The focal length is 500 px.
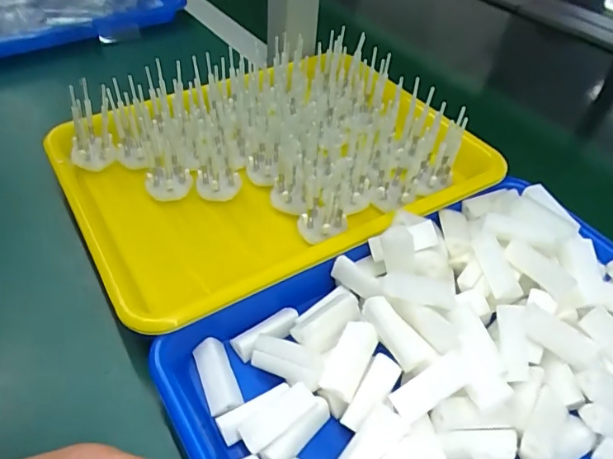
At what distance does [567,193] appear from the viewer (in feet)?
5.003

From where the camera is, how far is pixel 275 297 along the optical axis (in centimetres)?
33.7

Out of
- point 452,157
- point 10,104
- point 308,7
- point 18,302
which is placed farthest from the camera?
point 18,302

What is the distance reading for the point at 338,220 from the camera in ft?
1.255

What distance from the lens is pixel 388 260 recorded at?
33.5 centimetres

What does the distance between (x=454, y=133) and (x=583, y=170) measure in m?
1.252

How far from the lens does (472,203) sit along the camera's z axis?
411 millimetres

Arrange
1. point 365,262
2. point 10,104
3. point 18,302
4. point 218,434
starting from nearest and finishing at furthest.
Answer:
1. point 218,434
2. point 365,262
3. point 10,104
4. point 18,302

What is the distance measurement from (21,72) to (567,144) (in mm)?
1344

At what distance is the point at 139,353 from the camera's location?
0.316 m

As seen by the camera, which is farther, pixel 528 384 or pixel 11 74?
pixel 11 74

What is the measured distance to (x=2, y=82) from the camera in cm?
60.5

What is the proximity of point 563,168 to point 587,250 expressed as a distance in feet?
4.096

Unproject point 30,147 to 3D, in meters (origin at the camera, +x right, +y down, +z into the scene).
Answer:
(-0.345, -0.103, 0.602)

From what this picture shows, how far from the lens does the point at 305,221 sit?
15.04 inches

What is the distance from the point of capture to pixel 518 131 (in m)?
1.570

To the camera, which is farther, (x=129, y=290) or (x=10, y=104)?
(x=10, y=104)

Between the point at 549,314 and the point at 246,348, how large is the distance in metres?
0.191

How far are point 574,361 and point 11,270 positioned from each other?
2.490 feet

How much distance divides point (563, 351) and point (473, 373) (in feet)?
0.258

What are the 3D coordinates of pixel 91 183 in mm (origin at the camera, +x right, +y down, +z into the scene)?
(-190, -41, 431)

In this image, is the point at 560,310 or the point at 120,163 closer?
the point at 560,310

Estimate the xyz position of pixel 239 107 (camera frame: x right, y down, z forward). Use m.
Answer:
(-0.067, -0.122, 0.497)
